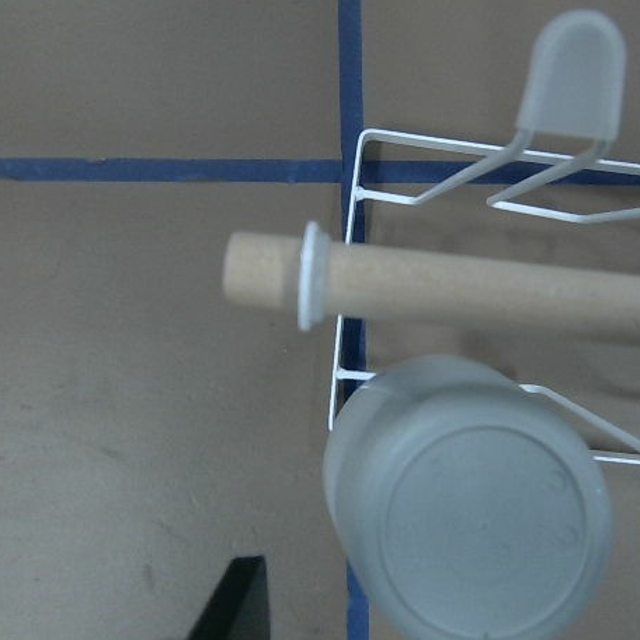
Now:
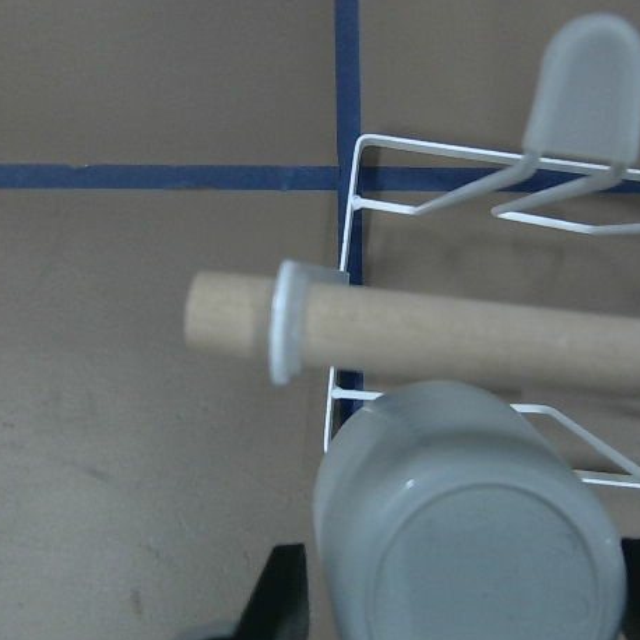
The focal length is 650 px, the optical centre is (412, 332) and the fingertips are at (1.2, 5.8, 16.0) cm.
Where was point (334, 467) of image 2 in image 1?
[344, 430]
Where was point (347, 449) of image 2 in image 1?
[355, 413]
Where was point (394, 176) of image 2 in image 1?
[395, 170]
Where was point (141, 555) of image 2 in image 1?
[153, 531]
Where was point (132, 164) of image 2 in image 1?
[145, 157]
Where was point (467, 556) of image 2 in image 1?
[467, 491]
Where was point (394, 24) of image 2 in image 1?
[394, 26]
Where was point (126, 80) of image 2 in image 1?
[138, 79]
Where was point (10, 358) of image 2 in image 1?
[28, 343]
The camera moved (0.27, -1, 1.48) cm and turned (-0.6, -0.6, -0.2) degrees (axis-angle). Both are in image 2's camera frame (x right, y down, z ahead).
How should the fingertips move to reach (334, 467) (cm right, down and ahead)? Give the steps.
Match in image 1: (344, 430)
Lens distortion: small
With the camera's turn undone = (344, 430) rotated by (0.6, 0.6, 0.2) degrees = (351, 423)
Parallax in y = 423 - 467 = -44 px
Pixels from centre = 423 - 332 = 91 px
Depth = (focal length × move down - pixels from centre × move ahead) / parallax = (650 × (-1) - 91 × 1.48) / (-44) = (-650 - 134.68) / (-44) = -784.68 / (-44) = 17.8 cm
Right of the camera = (x - centre x) × depth / focal length = (334 - 412) × 17.8 / 650 = -2.1 cm
Down from the camera = (y - centre y) × depth / focal length = (467 - 332) × 17.8 / 650 = 3.7 cm
Offset = (right, down, depth) - fingertips = (-2.1, 3.7, 17.8) - (1.2, 5.8, 16.0) = (-3.3, -2.1, 1.8) cm
Between the fingers? no
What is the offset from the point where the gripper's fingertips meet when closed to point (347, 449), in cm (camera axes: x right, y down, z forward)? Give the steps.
Match in image 1: (355, 413)
Lens distortion: small
With the camera's turn undone = (355, 413) rotated by (0.6, 0.6, 0.2) degrees = (362, 406)
Parallax in y = 406 - 449 = -43 px
Pixels from centre = 406 - 332 = 74 px
Depth = (focal length × move down - pixels from centre × move ahead) / parallax = (650 × (-1) - 74 × 1.48) / (-43) = (-650 - 109.52) / (-43) = -759.52 / (-43) = 17.7 cm
Right of the camera = (x - centre x) × depth / focal length = (347 - 412) × 17.7 / 650 = -1.8 cm
Down from the camera = (y - centre y) × depth / focal length = (449 - 332) × 17.7 / 650 = 3.2 cm
Offset = (right, down, depth) - fingertips = (-1.8, 3.2, 17.7) - (1.2, 5.8, 16.0) = (-3.0, -2.6, 1.7) cm
Between the fingers? no
